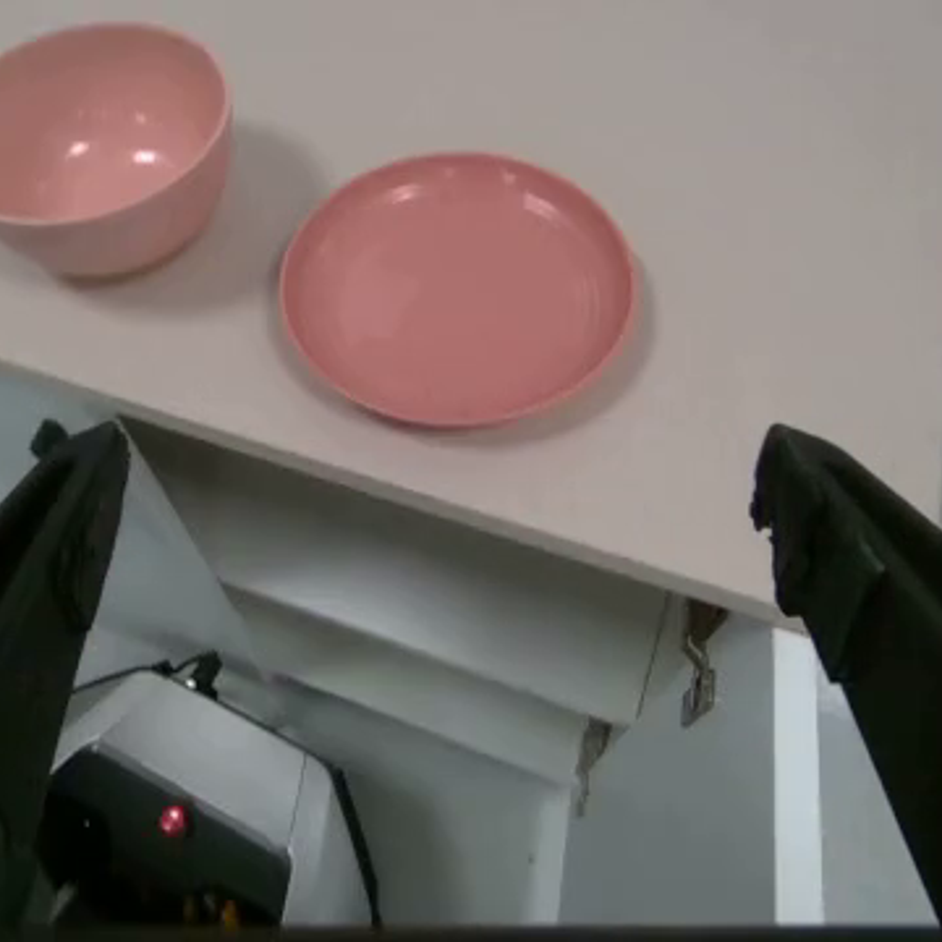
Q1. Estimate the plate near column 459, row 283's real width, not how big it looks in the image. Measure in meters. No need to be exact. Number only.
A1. 0.17

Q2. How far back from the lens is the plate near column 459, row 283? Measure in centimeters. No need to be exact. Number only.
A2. 43

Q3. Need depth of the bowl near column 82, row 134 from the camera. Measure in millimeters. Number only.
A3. 460

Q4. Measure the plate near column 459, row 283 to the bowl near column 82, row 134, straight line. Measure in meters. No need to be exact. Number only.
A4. 0.22

